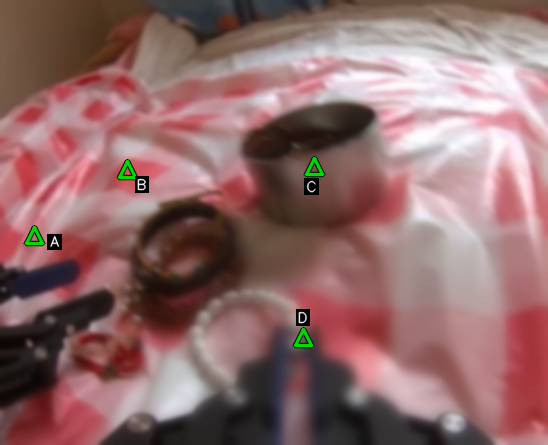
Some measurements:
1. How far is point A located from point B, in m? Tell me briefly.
About 0.115 m.
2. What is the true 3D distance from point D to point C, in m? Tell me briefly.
About 0.092 m.
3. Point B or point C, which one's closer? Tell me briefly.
Point C, by the look of it.
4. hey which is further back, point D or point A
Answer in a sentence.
Point A is deeper.
